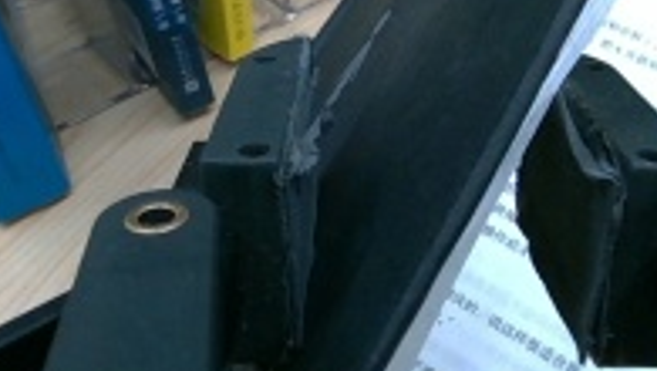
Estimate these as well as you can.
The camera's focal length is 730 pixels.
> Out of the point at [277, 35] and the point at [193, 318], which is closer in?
The point at [193, 318]
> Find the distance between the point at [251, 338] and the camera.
8.6 centimeters
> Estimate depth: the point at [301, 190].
8.6 centimeters
